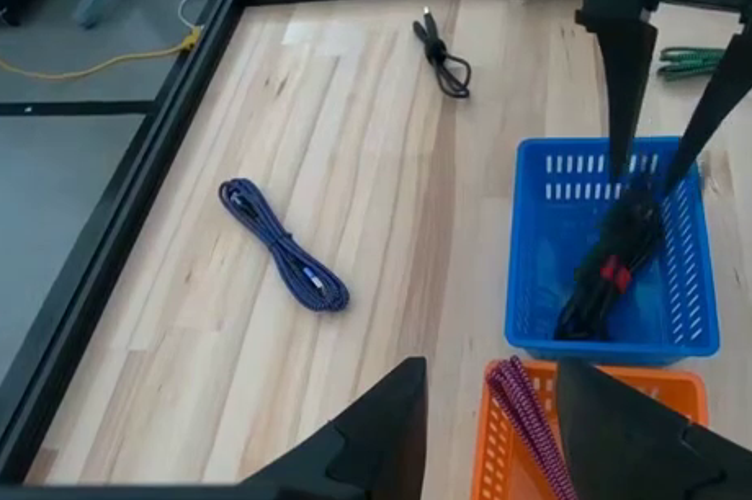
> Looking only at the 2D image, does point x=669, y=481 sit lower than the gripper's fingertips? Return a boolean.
True
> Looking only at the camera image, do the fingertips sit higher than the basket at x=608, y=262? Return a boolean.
False
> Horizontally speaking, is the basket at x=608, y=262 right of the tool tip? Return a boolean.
True
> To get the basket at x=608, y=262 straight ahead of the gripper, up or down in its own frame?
down
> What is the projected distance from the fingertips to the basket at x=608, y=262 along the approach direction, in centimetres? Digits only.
23
